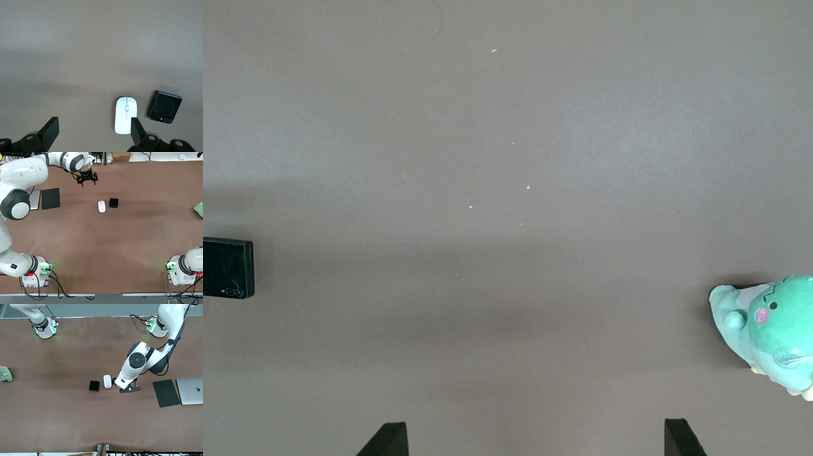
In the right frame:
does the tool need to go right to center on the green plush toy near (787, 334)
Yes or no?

yes

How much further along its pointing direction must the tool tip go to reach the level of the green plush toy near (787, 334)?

~26.8cm

